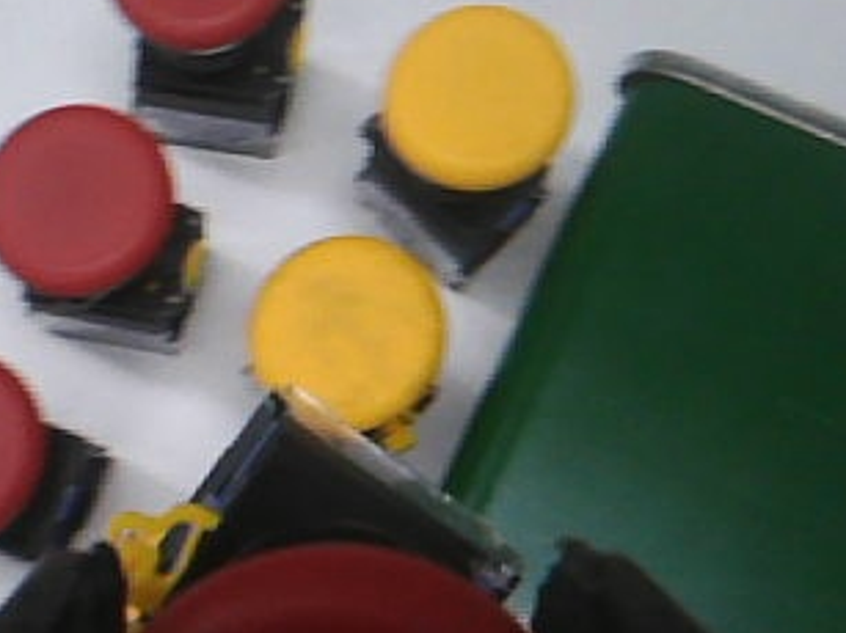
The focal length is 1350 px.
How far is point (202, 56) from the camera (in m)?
0.284
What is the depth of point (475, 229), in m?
0.301
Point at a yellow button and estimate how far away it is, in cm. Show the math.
Position in the image: (480, 92)
Edges: (384, 99), (571, 99)
Apparent size = 571 − 384 = 187 px
Real size ≈ 3.7 cm
Depth = focal length × real size ÷ apparent size = 1350 × 3.7 ÷ 187 = 26.7 cm
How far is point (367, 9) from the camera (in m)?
0.353
